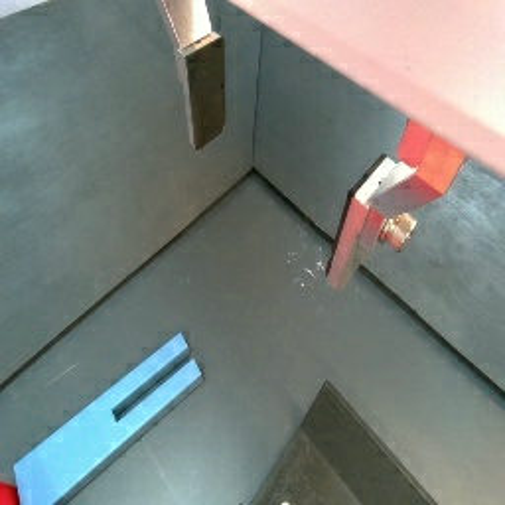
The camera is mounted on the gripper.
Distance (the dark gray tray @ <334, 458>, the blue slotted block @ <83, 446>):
20 cm
